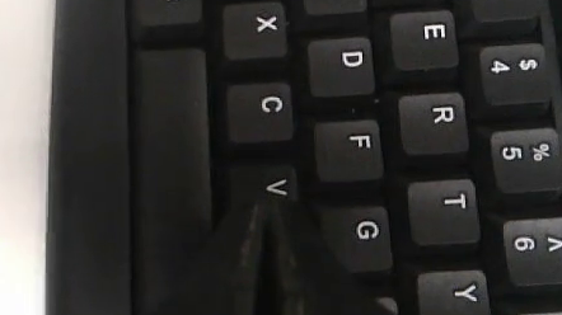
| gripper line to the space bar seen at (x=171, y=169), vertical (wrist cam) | 1.2cm up |
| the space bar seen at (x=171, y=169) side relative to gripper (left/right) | Left |
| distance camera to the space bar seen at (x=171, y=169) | 13.7cm |
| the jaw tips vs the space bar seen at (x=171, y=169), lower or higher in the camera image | Lower |
